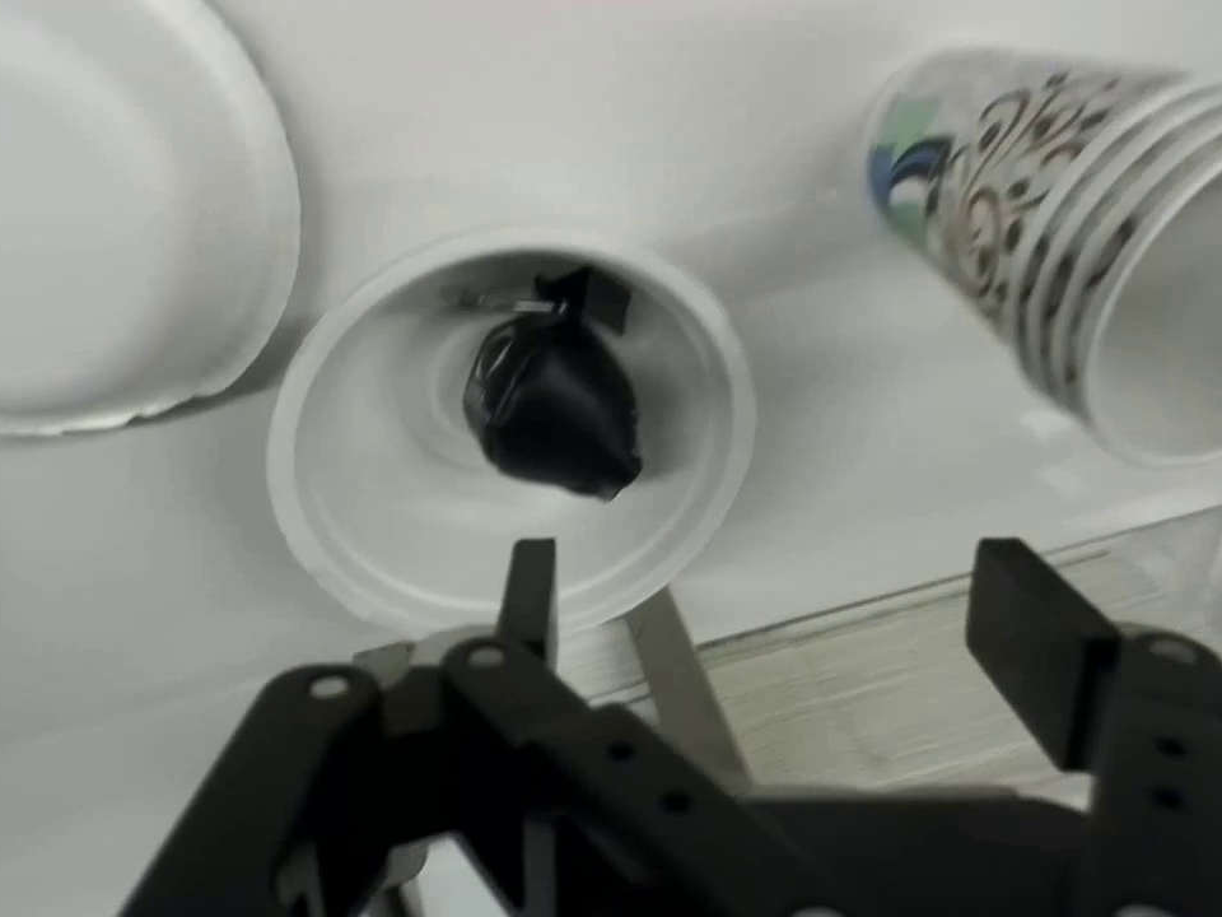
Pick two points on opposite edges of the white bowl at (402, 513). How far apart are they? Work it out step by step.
Real span ≈ 15.6 cm
Edges: (272, 434), (754, 426)
Span in the image = √((754 − 272)² + (434 − 426)²) = 482 px
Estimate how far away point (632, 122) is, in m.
0.292
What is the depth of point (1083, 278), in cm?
19.5
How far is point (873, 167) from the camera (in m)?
0.292
